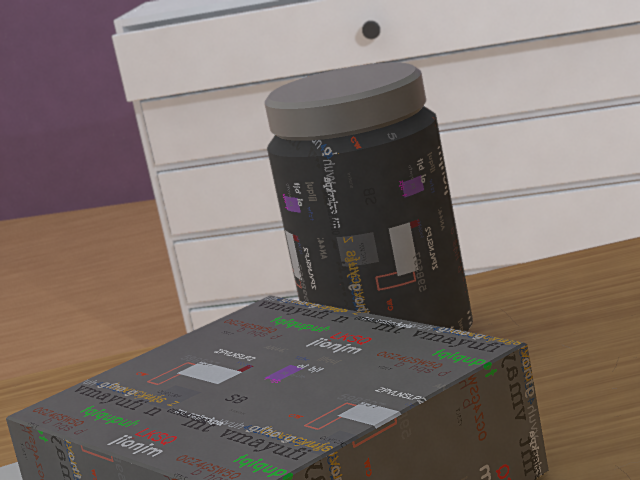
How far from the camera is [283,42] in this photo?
2.29m

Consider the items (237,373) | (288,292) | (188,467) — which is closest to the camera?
(188,467)

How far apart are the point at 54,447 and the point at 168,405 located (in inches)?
1.51

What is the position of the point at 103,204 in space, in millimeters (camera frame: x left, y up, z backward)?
(535, 88, -3835)

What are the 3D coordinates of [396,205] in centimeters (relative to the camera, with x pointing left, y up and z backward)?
(-2.9, 1.3, -58.4)

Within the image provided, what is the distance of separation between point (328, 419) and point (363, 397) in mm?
16

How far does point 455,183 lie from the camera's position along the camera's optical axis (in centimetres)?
236.1

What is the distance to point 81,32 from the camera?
370.4 centimetres

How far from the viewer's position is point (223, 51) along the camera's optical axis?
2.31 m

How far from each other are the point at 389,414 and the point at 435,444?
20 mm

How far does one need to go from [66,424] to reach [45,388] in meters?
0.18

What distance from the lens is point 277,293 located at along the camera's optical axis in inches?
98.12

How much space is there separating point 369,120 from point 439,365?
12.9 centimetres

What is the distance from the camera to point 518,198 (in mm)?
2349

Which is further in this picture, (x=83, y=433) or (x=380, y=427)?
(x=83, y=433)

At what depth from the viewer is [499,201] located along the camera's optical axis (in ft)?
7.73

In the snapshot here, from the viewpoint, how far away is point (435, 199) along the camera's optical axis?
0.59 meters

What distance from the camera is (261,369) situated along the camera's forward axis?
50.6cm

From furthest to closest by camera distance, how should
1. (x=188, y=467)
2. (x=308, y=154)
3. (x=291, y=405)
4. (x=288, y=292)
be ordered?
(x=288, y=292) → (x=308, y=154) → (x=291, y=405) → (x=188, y=467)

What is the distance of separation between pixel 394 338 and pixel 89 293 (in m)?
2.68

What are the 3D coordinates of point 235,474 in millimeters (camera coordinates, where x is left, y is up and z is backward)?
(23, -65, -431)

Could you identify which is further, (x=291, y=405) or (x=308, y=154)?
(x=308, y=154)

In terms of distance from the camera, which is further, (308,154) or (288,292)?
(288,292)
